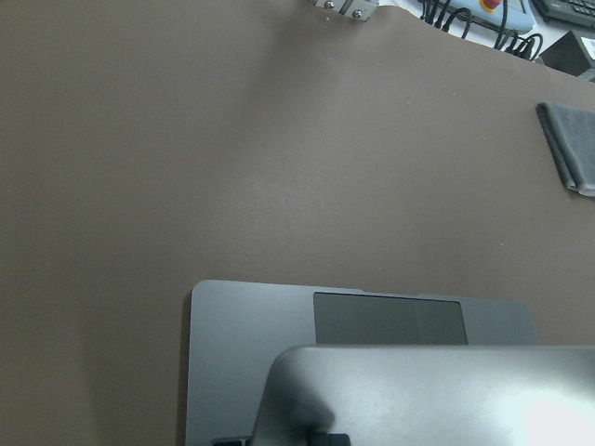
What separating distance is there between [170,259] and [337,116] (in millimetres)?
223

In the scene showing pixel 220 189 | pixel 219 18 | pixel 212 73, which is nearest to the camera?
pixel 220 189

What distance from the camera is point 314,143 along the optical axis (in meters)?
0.402

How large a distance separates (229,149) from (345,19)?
24.2 centimetres

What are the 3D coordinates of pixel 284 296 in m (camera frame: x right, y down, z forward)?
(-0.010, 0.054, 0.325)

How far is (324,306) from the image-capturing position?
0.338m

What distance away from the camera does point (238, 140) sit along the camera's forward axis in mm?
364

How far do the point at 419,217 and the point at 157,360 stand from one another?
281 mm

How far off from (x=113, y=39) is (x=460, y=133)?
1.257 ft

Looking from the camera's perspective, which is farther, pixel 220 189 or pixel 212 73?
pixel 212 73

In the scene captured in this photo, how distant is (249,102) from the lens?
1.257 feet

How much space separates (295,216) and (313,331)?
9.6 centimetres

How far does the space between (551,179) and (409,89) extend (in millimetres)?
243

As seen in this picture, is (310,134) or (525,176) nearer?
(310,134)

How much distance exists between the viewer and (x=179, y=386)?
276 millimetres

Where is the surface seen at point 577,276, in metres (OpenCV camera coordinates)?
(0.343, 0.062, 0.528)

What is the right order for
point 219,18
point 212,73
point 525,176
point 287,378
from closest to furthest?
point 287,378 → point 212,73 → point 219,18 → point 525,176

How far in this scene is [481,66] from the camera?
591 millimetres

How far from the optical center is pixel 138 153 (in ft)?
1.045

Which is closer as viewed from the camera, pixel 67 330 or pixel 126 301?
pixel 67 330

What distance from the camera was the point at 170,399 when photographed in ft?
0.888

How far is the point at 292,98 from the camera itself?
40.9 centimetres

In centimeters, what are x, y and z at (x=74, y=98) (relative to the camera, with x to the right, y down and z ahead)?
(-16.0, -9.1, 31.0)
